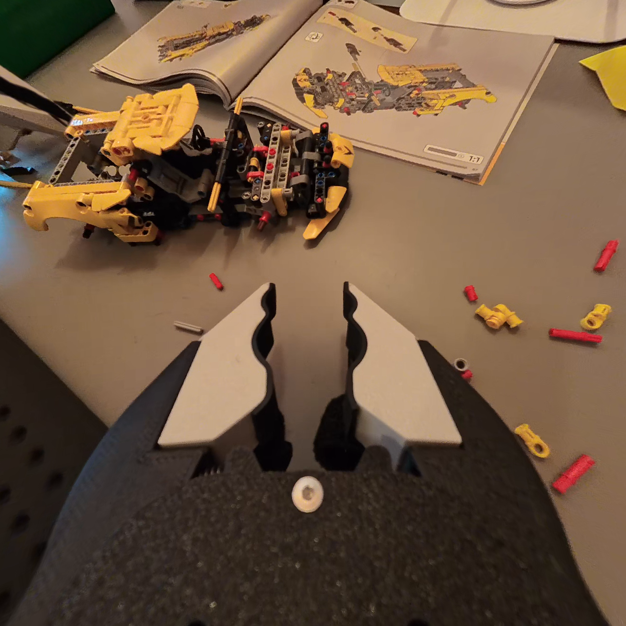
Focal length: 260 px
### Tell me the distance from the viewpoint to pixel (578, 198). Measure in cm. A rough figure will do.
About 19 cm from the camera.

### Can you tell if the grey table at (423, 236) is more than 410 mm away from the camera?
no

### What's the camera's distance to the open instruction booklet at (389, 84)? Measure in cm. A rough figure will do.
Roughly 26 cm.

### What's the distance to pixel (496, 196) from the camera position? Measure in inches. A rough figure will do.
8 in from the camera.

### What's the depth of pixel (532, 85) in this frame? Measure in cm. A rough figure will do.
It's about 23 cm away.

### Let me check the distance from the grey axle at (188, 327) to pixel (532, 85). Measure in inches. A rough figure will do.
I'd say 14 in.

